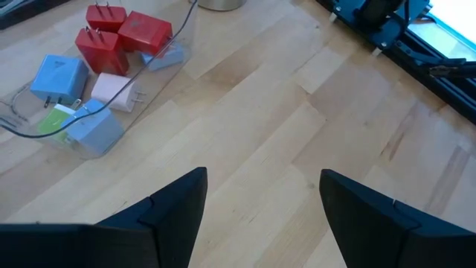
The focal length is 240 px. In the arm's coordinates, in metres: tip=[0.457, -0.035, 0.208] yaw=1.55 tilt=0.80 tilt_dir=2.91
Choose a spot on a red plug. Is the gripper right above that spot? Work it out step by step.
Red plug: at (98, 44)
Spot straight below the gripper: (212, 221)
Error right in the picture ≈ -0.157 m
Error up in the picture ≈ 0.199 m
Picture right, in the arm's axes = (cos(yaw), sin(yaw)) = (cos(1.55), sin(1.55)) = (0.021, 1.000)
Picture up, in the arm's axes = (-sin(yaw), cos(yaw)) = (-1.000, 0.021)
Move = error right × picture right + error up × picture up = -0.157 × (0.021, 1.000) + 0.199 × (-1.000, 0.021) = (-0.202, -0.153) m
New position = tip + move = (0.457, -0.035) + (-0.202, -0.153) = (0.255, -0.188) m
Distance to move = √((-0.202)² + (-0.153)²) = 0.253 m
Lined up (within 0.02 m)? 0.253 ≥ 0.02, so no
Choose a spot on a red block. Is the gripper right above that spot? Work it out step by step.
Red block: at (144, 32)
Spot straight below the gripper: (212, 221)
Error right in the picture ≈ -0.108 m
Error up in the picture ≈ 0.227 m
Picture right, in the arm's axes = (cos(yaw), sin(yaw)) = (cos(1.55), sin(1.55)) = (0.021, 1.000)
Picture up, in the arm's axes = (-sin(yaw), cos(yaw)) = (-1.000, 0.021)
Move = error right × picture right + error up × picture up = -0.108 × (0.021, 1.000) + 0.227 × (-1.000, 0.021) = (-0.229, -0.103) m
New position = tip + move = (0.457, -0.035) + (-0.229, -0.103) = (0.228, -0.138) m
Distance to move = √((-0.229)² + (-0.103)²) = 0.251 m
Lined up (within 0.02 m)? 0.251 ≥ 0.02, so no
